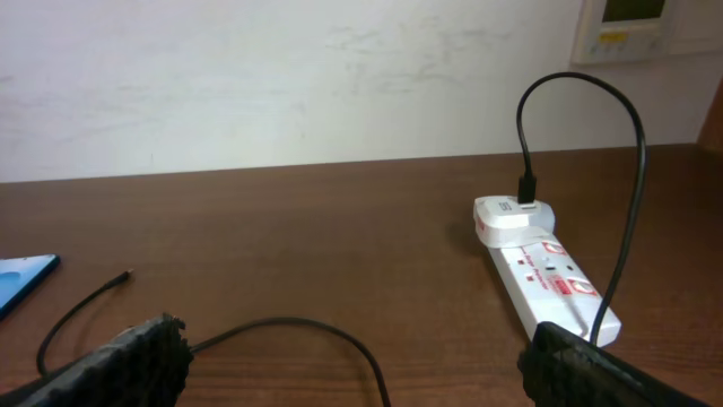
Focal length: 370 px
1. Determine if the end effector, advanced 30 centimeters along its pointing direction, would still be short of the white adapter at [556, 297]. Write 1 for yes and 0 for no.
0
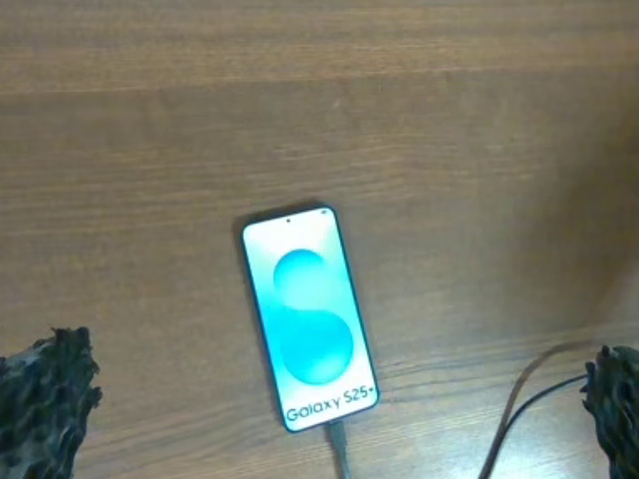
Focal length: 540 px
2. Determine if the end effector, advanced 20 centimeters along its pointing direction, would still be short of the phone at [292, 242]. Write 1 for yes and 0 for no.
1
